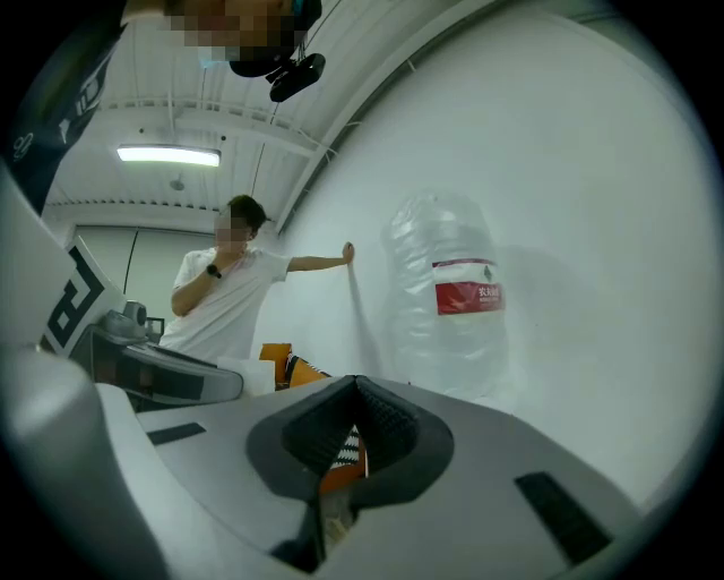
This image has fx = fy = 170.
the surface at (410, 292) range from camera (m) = 0.346
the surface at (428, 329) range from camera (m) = 0.307
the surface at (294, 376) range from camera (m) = 1.194
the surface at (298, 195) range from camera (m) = 2.076
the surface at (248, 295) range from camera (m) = 0.695
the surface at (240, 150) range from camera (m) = 1.358
